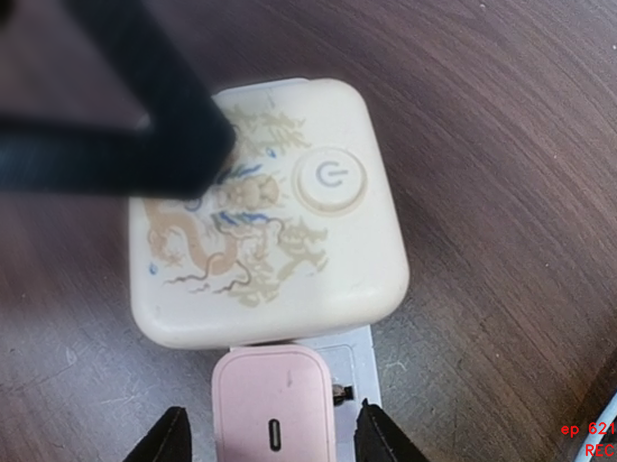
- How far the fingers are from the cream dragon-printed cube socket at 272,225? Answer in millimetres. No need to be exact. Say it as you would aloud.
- fifty-eight millimetres
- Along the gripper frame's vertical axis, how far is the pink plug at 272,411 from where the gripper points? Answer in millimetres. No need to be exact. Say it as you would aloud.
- up fifteen millimetres
